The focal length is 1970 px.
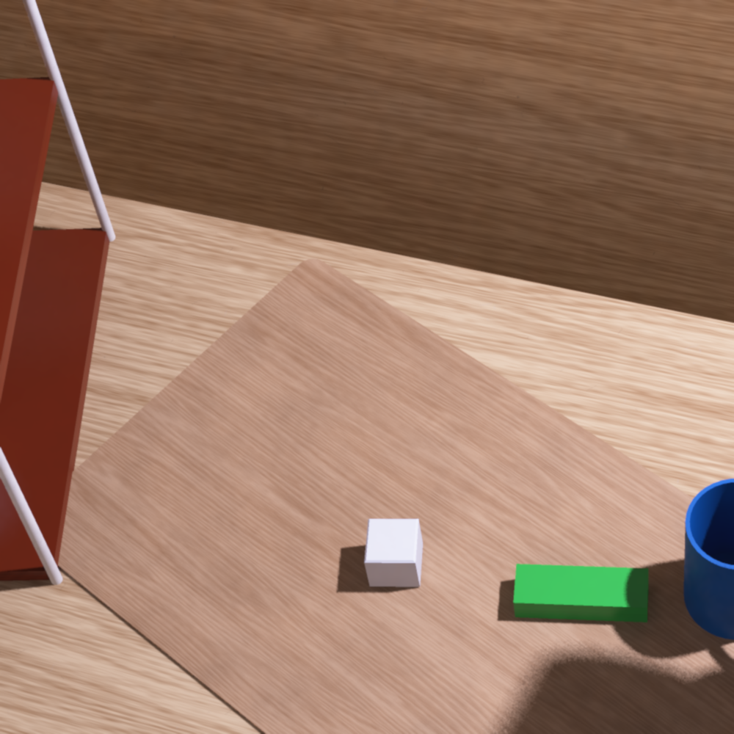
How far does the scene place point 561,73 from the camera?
167.0 cm

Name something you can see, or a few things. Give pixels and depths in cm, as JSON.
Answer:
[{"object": "cube", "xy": [393, 553], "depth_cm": 144.5}]

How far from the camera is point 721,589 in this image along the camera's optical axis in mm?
1361

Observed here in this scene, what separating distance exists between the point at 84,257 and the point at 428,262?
29.4 cm

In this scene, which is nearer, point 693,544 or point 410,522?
point 693,544

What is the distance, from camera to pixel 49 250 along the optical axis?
1695 millimetres

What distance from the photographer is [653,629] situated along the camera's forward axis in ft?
4.68

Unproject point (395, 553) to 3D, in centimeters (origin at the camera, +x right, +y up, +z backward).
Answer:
(2.1, -13.7, -144.5)

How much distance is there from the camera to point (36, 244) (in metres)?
1.70

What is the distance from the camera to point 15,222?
146.9cm

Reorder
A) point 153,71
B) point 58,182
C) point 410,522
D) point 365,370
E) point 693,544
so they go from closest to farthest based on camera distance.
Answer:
1. point 693,544
2. point 410,522
3. point 365,370
4. point 153,71
5. point 58,182

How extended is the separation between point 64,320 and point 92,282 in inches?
1.73

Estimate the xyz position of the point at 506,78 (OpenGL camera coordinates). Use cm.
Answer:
(12.0, 24.8, -169.9)

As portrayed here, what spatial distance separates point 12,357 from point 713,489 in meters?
0.60

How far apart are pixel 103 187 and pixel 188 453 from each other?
1.827 feet

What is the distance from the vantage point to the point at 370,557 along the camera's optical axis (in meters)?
1.45

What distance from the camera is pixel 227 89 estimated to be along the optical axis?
6.045 feet
